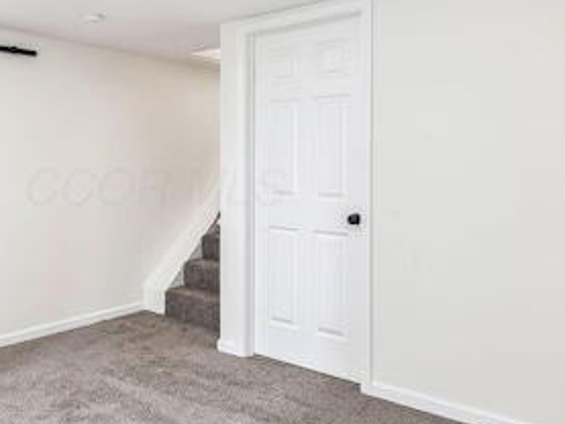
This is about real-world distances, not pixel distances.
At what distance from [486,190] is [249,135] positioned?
148cm

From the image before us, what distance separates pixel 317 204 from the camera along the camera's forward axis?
12.1 feet

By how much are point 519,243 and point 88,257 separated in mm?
2904

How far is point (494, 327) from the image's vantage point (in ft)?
10.1

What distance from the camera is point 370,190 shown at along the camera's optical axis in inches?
133

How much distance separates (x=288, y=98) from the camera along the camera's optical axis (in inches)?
148

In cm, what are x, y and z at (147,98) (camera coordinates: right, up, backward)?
(-114, 95, -477)

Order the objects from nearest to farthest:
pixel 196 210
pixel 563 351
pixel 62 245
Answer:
1. pixel 563 351
2. pixel 62 245
3. pixel 196 210

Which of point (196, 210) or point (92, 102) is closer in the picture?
point (92, 102)

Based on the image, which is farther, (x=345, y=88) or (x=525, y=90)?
(x=345, y=88)

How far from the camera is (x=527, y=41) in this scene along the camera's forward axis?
9.57 feet

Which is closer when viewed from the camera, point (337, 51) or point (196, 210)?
point (337, 51)

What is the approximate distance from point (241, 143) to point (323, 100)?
602mm

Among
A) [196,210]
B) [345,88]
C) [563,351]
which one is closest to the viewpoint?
[563,351]

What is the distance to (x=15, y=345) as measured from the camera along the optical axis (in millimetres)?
3813

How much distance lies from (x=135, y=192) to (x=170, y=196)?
401 millimetres

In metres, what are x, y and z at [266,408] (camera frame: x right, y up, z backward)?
(-0.11, -1.00, -3.12)

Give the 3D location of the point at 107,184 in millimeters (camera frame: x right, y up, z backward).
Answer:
(-1401, 220, -4492)

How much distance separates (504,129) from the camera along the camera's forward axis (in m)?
2.99

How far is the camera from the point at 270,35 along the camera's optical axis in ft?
12.5

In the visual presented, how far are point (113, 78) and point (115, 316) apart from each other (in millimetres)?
1907

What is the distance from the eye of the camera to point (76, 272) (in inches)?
169

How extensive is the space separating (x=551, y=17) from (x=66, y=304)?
345cm
